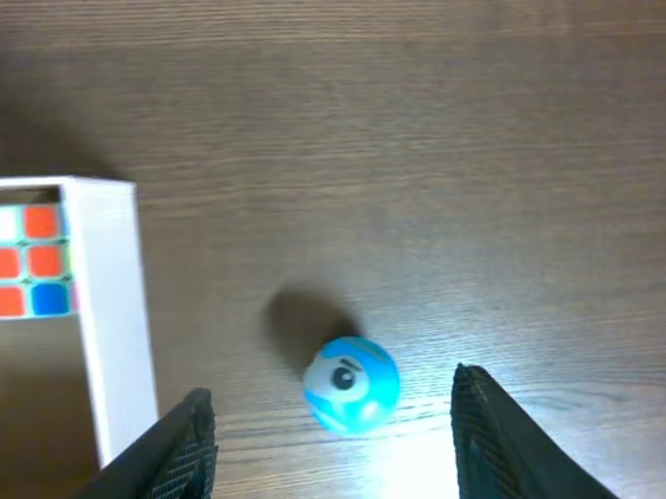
[request] To drag a selection box from the center of the ball to the center of the multicoloured puzzle cube at pixel (22, 229) in top-origin pixel coordinates, would the y displacement be positive or negative?
[reply] Negative.
[request] If you swept your eyes down from the top edge of the picture, which of the multicoloured puzzle cube at pixel (22, 229) or the ball would you come to first?
[reply] The multicoloured puzzle cube.
[request] Were this image turned on its side counterclockwise, would the multicoloured puzzle cube at pixel (22, 229) be shown above or below the ball?
[reply] Below.
[request] If a sideways scanning beam hits the multicoloured puzzle cube at pixel (22, 229) after the ball, is it travelling toward the left or right?
[reply] Left.
